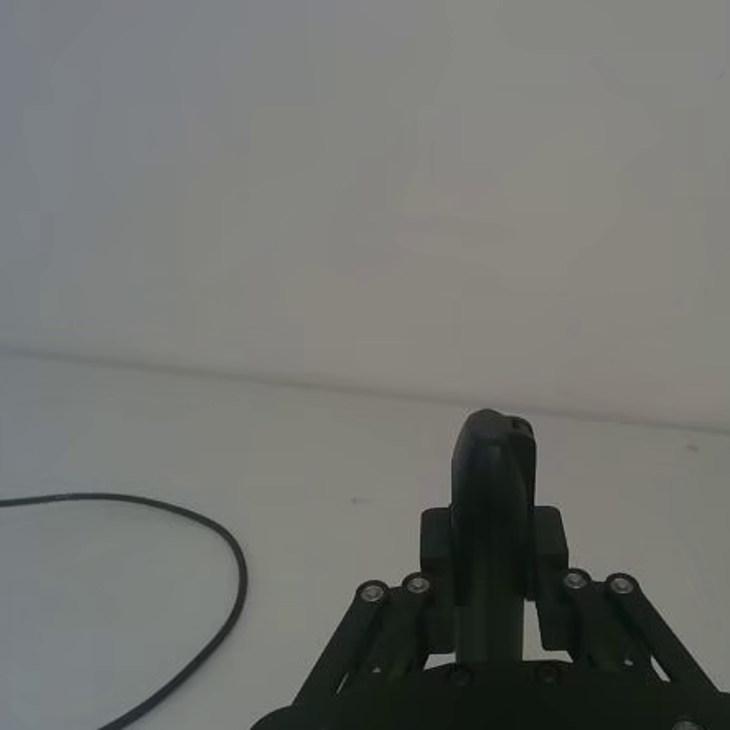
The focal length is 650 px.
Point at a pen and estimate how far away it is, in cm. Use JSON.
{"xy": [493, 470], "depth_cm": 14.9}
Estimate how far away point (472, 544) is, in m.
0.150
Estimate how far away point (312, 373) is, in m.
0.598
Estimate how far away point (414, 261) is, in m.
0.534
